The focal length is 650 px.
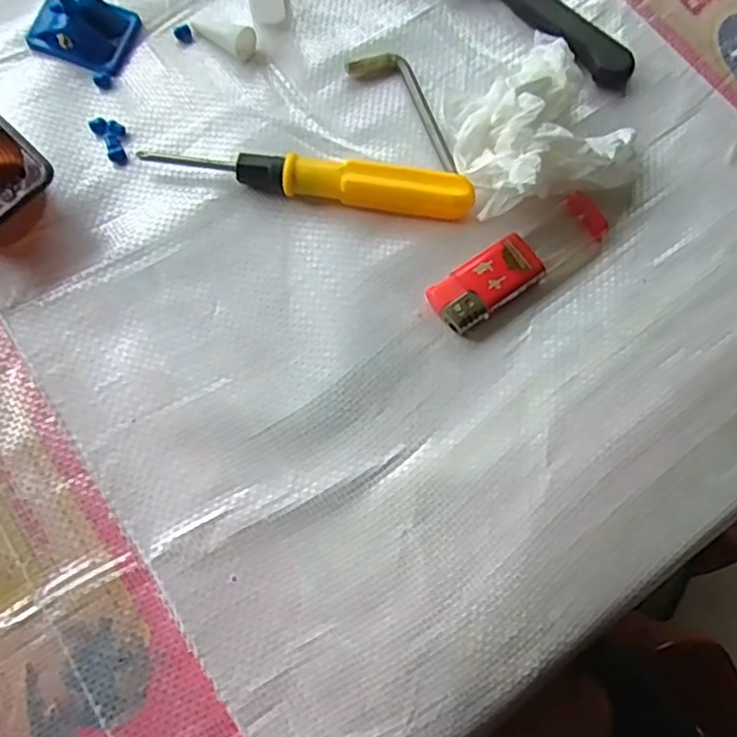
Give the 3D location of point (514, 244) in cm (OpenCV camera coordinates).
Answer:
(6.1, -5.2, 26.9)

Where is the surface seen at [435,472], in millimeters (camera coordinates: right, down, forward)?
(26, 40, 250)

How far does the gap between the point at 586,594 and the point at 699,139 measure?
0.210 meters

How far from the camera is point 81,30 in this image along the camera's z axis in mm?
301

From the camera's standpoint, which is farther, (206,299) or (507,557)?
(206,299)

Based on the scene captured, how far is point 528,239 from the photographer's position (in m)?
0.279

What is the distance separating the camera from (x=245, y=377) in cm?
26.4

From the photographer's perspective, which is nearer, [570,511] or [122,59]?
[570,511]

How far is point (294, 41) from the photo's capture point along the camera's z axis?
31.5 cm

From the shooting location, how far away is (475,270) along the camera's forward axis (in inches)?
10.46

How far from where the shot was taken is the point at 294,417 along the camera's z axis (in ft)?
0.848

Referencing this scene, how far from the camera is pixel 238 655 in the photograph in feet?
0.754

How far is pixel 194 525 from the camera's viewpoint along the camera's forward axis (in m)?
0.245

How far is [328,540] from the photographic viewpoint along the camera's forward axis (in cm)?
24.3

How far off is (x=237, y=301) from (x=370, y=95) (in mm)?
119

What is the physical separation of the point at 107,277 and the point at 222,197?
60 millimetres

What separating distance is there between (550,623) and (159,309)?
197 millimetres

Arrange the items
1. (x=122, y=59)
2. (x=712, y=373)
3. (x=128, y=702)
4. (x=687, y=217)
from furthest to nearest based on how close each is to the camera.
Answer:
(x=122, y=59) > (x=687, y=217) > (x=712, y=373) > (x=128, y=702)

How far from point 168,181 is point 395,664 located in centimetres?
22.1

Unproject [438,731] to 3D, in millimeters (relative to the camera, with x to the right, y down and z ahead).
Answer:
(24, 125, 222)

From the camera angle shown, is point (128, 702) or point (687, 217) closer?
point (128, 702)

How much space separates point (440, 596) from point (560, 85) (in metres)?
0.215

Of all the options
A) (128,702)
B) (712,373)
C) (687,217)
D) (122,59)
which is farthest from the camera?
(122,59)
